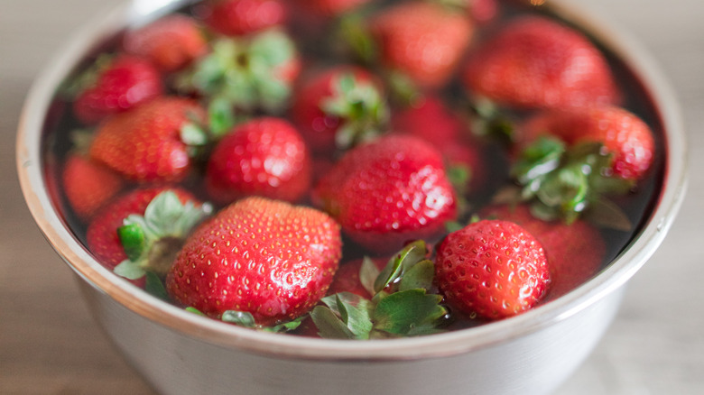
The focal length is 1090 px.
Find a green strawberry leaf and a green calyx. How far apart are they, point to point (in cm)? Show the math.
Green strawberry leaf: at (406, 311), depth ≈ 25.4 cm
Green calyx: at (386, 302), depth ≈ 25.4 cm
Difference across the image ≈ 0.5 cm
Depth difference = 25.4 − 25.4 = 0.0 cm
Straight-line distance = √(difference across the image² + depth difference²) = √(0.5² + 0.0²) = 0.5 cm
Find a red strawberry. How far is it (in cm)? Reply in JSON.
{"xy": [258, 261], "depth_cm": 26.3}
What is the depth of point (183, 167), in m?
0.302
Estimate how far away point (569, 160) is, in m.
0.296
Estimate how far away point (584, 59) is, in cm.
33.3
